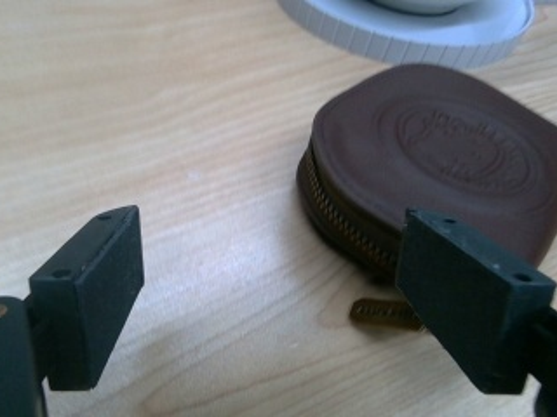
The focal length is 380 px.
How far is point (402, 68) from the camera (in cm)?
16.3
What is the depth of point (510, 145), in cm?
13.9
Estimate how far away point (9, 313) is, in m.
0.062
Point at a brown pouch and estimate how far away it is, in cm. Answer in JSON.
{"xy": [429, 143], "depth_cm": 13.3}
